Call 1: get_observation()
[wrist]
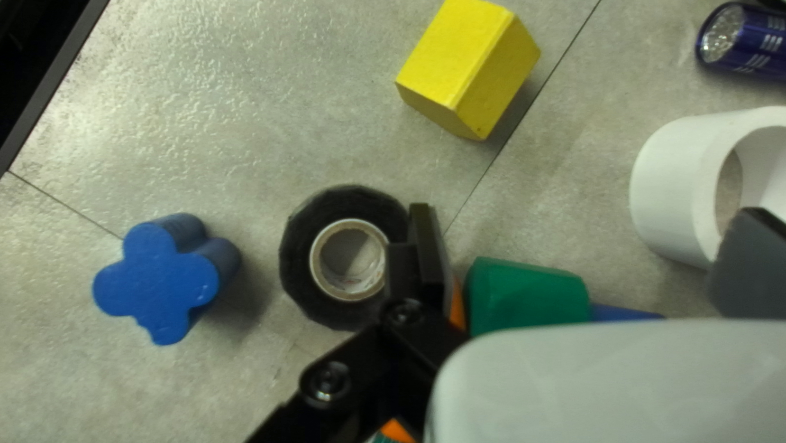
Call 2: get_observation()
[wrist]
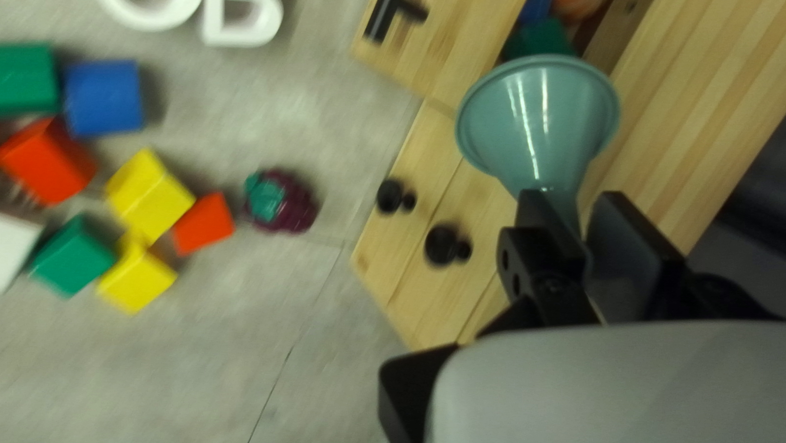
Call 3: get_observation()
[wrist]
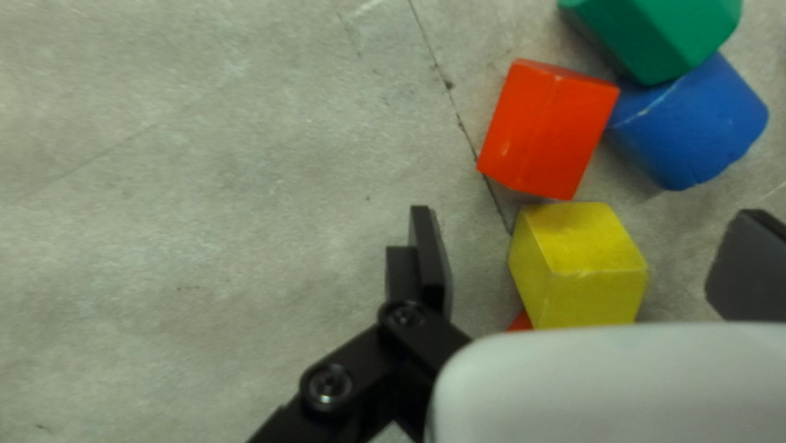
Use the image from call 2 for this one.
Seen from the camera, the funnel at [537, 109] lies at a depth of 6 inches.
